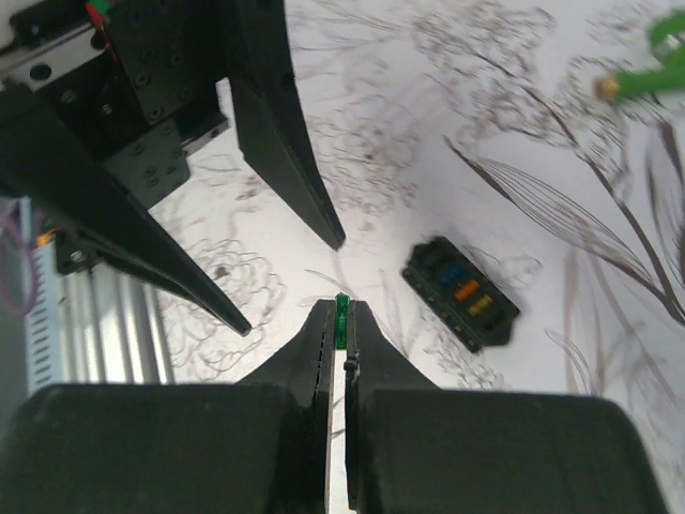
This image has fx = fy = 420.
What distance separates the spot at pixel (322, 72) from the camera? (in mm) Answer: 478 millimetres
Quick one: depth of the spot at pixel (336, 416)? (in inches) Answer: 3.8 inches
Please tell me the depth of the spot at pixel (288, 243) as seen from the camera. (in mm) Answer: 418 millimetres
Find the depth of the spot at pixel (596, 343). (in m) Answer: 0.327 metres
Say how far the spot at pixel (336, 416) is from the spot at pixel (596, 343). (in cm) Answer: 30.7 centimetres
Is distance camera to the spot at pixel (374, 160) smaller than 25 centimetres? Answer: no
